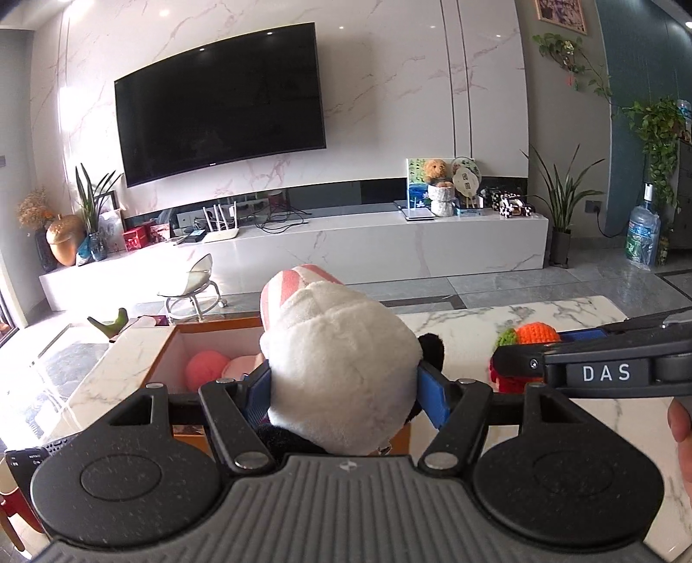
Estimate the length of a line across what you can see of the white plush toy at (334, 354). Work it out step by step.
True size ≈ 6.7 cm
Endpoints: (295, 433), (365, 294)
Size in pixels = √((365 − 295)² + (433 − 294)²) = 156 px
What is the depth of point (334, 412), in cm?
11.8
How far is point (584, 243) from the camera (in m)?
1.836
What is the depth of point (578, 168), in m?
1.616
